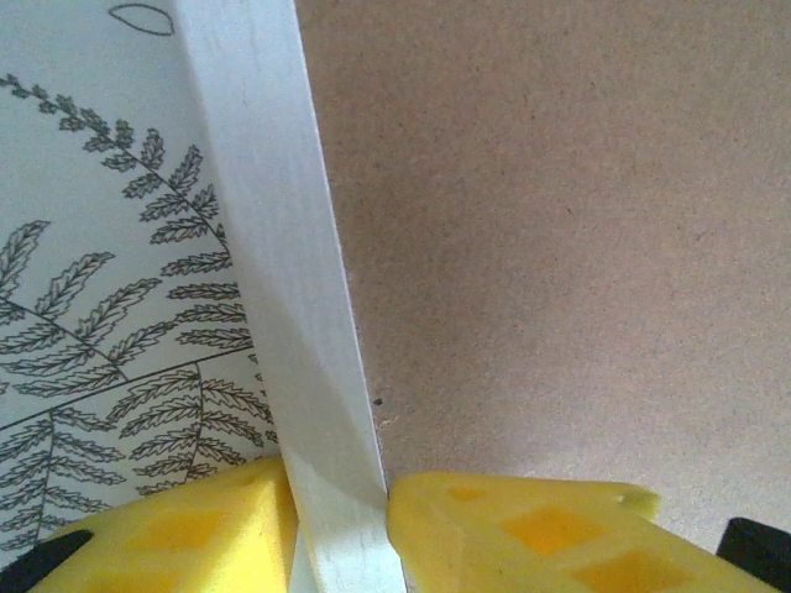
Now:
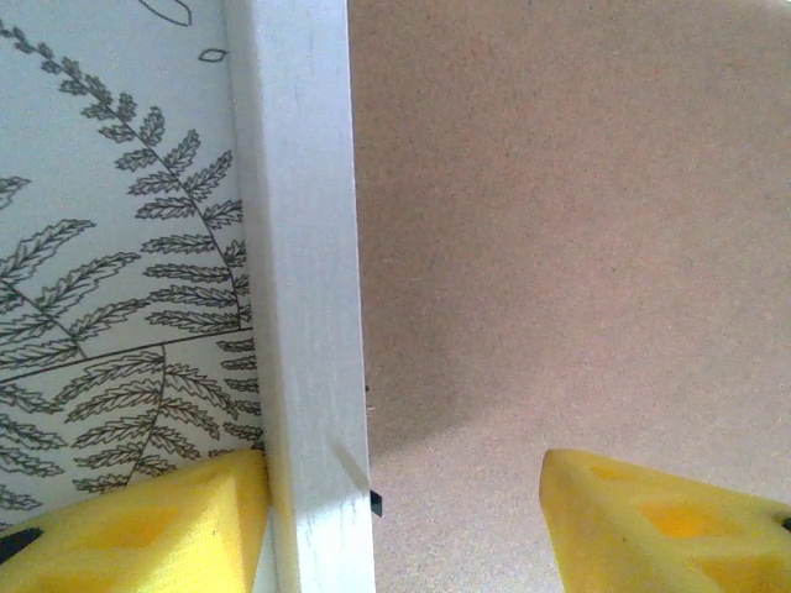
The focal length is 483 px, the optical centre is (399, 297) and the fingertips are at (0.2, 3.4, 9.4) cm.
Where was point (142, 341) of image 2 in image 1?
[176, 361]
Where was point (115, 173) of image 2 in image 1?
[125, 202]
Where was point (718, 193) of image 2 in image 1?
out of view
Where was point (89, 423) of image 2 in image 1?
[141, 437]
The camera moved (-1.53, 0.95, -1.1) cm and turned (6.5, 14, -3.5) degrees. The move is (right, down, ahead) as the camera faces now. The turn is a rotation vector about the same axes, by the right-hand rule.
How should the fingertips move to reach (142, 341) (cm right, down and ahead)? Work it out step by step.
Match in image 1: (176, 361)
Lens distortion: small
Without the rotation = (176, 361) rotated by (-6.5, -14, 3.5) degrees = (-3, 413)
Parallax in x = -3 - 142 = -145 px
Pixels from centre = -3 - 399 = -402 px
Depth = (focal length * move right - pixels from centre * move ahead) / parallax = (483 * (-1.53) - (-402) * (-1.1)) / (-145) = (-738.99 - 442.2) / (-145) = -1181.19 / (-145) = 8.1 cm
Right of the camera = (x - centre x) * depth / focal length = (142 - 399) * 8.1 / 483 = -4.3 cm
Down from the camera = (y - centre y) * depth / focal length = (341 - 297) * 8.1 / 483 = 0.7 cm
From the fingertips = (right, down, depth) - fingertips = (-4.3, 0.7, 8.1) - (0.2, 3.4, 9.4) = (-4.5, -2.7, -1.3) cm
Would closing now pinch that exact spot? no
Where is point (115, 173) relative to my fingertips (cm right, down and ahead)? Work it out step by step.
Match in image 1: (125, 202)
Lens distortion: small
Without the rotation = (125, 202) rotated by (-6.5, -14, 3.5) degrees = (-46, 222)
Parallax in x = -46 - 115 = -161 px
Pixels from centre = -46 - 399 = -445 px
Depth = (focal length * move right - pixels from centre * move ahead) / parallax = (483 * (-1.53) - (-445) * (-1.1)) / (-161) = (-738.99 - 489.5) / (-161) = -1228.49 / (-161) = 7.6 cm
Right of the camera = (x - centre x) * depth / focal length = (115 - 399) * 7.6 / 483 = -4.5 cm
Down from the camera = (y - centre y) * depth / focal length = (173 - 297) * 7.6 / 483 = -2.0 cm
From the fingertips = (right, down, depth) - fingertips = (-4.5, -2.0, 7.6) - (0.2, 3.4, 9.4) = (-4.7, -5.4, -1.8) cm
Would closing now pinch that exact spot? no
